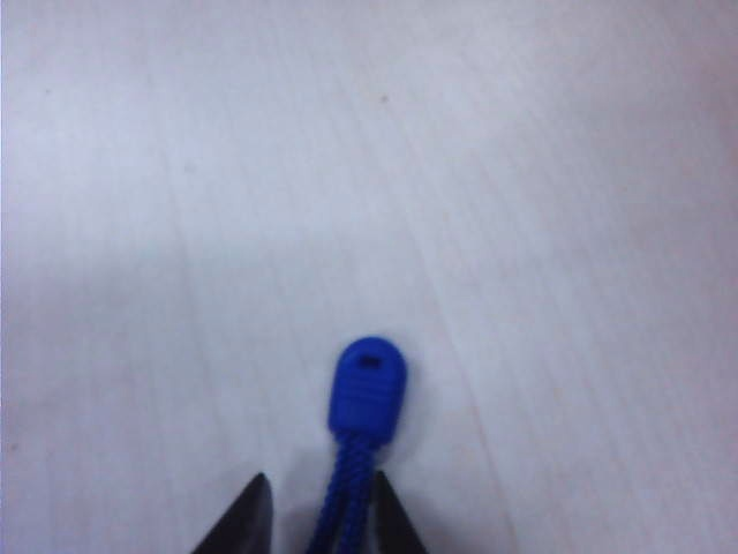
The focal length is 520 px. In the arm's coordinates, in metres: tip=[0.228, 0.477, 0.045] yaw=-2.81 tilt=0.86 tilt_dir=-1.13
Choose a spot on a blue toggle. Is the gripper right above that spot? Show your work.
Blue toggle: pixel (367, 387)
Where the gripper would land: (332, 477)
Offset right in the image ~ 0.006 m
Offset up in the image ~ 0.017 m
Image right, in the arm's axes = (cos(yaw), sin(yaw)) = (cos(-2.81), sin(-2.81)) = (-0.946, -0.326)
Image up, in the arm's axes = (-sin(yaw), cos(yaw)) = (0.326, -0.946)
Move = offset right * image right + offset up * image up = 0.006 * (-0.946, -0.326) + 0.017 * (0.326, -0.946) = (0.000, -0.018) m
Target = tip + move = (0.228, 0.477) + (0.000, -0.018) = (0.228, 0.459) m
Distance to move = sqrt(0.000**2 + (-0.018)**2) = 0.018 m
Lined up (within 0.02 m)? 0.018 < 0.02, so yes
